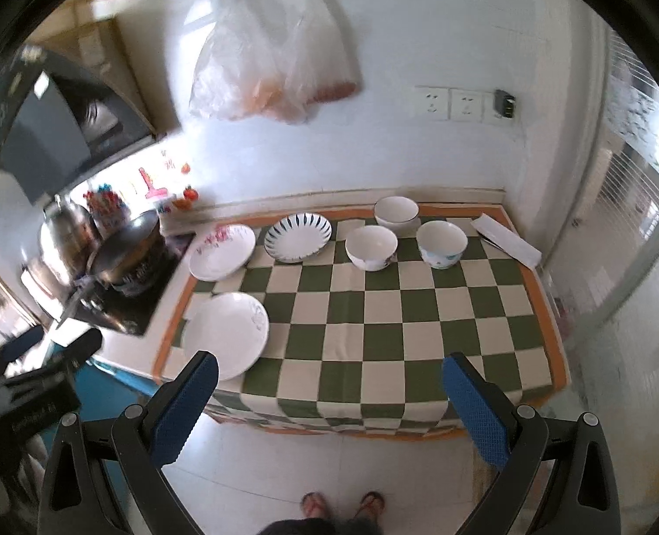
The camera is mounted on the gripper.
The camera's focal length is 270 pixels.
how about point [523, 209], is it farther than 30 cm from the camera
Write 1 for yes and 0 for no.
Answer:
1
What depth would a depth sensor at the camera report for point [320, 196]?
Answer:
about 77.5 cm
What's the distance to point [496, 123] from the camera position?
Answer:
about 52.2 cm
